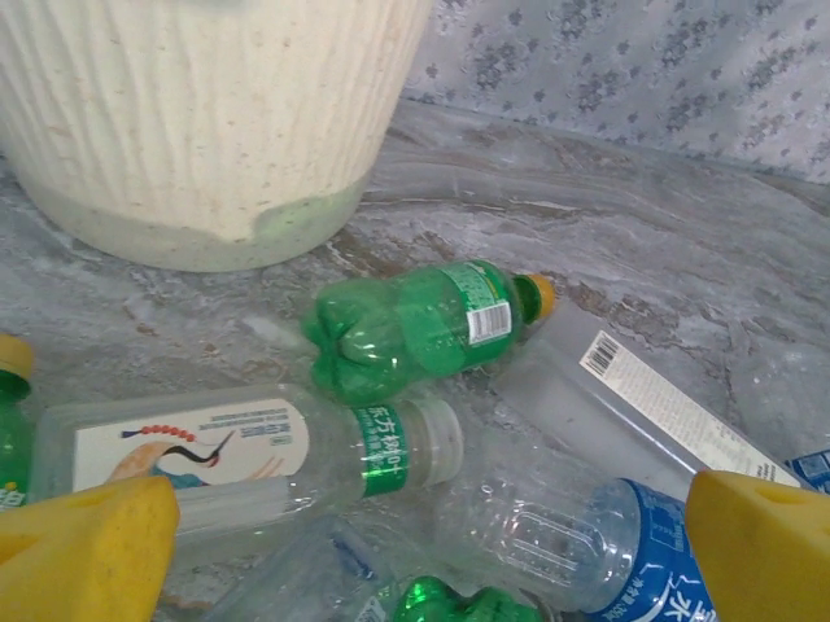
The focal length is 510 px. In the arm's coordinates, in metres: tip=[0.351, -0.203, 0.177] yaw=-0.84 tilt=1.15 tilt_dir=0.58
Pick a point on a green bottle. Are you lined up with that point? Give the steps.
Green bottle: pixel (415, 323)
Where the gripper would land if it went straight down: (327, 603)
Error right in the picture ~ 0.026 m
Error up in the picture ~ 0.120 m
Picture right, in the arm's axes = (cos(yaw), sin(yaw)) = (cos(-0.84), sin(-0.84)) = (0.667, -0.745)
Picture up, in the arm's axes = (-sin(yaw), cos(yaw)) = (0.745, 0.667)
Move = error right * picture right + error up * picture up = 0.026 * (0.667, -0.745) + 0.120 * (0.745, 0.667) = (0.107, 0.061) m
New position = tip + move = (0.351, -0.203) + (0.107, 0.061) = (0.458, -0.142) m
Distance to move = sqrt(0.107**2 + 0.061**2) = 0.123 m
Lined up (within 0.02 m)? 0.123 >= 0.02, so no
